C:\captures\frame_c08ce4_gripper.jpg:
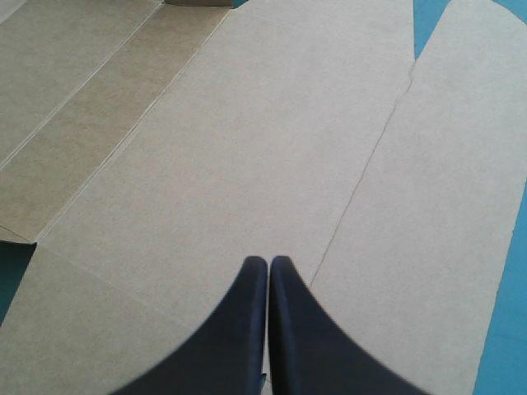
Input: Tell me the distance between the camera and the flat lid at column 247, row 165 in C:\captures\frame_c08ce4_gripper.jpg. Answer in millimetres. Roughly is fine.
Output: Around 309 mm
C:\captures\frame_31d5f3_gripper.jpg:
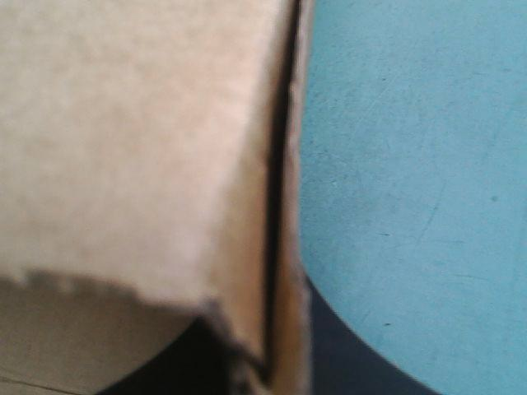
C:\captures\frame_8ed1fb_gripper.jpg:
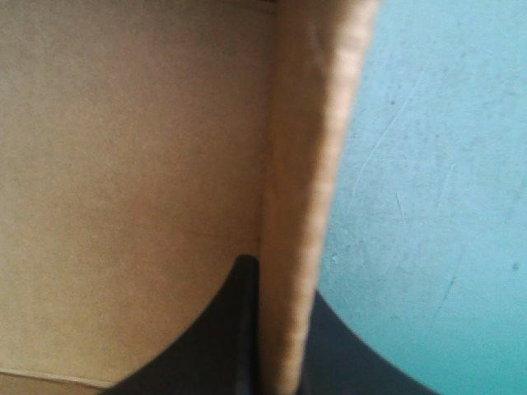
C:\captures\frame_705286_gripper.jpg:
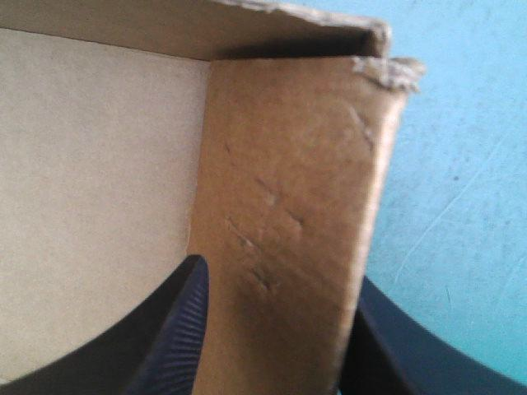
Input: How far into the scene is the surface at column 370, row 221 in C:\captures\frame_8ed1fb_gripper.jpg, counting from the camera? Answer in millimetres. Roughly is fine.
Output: Around 225 mm
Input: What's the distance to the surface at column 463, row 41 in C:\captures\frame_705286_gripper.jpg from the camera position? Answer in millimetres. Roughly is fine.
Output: Around 170 mm
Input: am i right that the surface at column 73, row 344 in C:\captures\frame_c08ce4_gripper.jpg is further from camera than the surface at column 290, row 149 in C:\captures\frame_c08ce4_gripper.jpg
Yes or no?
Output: No
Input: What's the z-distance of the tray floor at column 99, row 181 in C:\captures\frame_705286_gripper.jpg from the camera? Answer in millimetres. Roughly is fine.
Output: Around 188 mm
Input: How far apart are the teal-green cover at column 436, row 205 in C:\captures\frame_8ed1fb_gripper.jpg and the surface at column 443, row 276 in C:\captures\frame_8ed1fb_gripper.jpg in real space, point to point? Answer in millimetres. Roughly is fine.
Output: Around 40 mm
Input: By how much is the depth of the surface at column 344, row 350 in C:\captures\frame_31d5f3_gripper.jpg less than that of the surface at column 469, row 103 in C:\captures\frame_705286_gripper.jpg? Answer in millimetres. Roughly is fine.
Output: 100 mm
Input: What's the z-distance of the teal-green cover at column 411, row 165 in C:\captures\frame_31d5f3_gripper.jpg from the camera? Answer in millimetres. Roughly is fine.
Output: Around 281 mm
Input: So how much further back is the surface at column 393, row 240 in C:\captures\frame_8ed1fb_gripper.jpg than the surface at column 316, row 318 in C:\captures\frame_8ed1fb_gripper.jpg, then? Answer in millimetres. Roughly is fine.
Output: Around 140 mm
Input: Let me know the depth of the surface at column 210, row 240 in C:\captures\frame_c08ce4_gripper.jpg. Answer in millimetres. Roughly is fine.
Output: Around 278 mm
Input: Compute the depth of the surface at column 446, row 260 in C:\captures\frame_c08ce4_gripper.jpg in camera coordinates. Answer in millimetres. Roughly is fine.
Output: Around 252 mm
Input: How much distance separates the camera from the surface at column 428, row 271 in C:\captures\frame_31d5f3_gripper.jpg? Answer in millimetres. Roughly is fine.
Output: Around 255 mm
